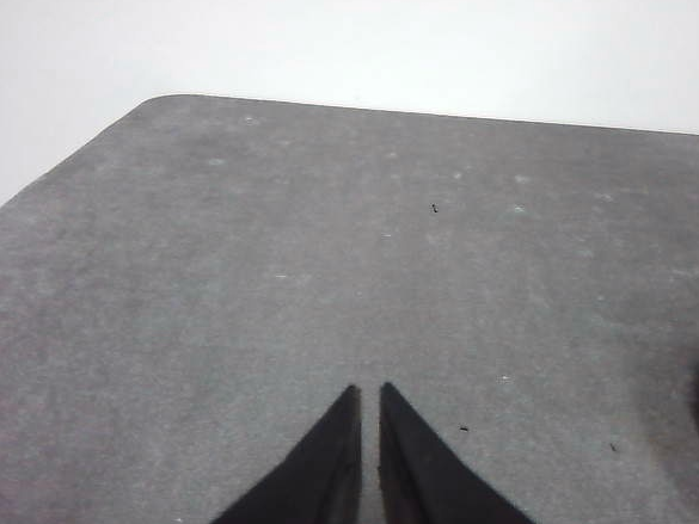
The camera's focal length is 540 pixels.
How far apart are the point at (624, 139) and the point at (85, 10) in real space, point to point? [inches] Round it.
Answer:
~26 inches
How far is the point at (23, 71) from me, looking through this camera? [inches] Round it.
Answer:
28 inches or so.
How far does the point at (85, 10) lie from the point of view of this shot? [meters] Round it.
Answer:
It's roughly 0.66 meters from the lens.
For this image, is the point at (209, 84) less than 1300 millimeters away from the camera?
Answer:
yes
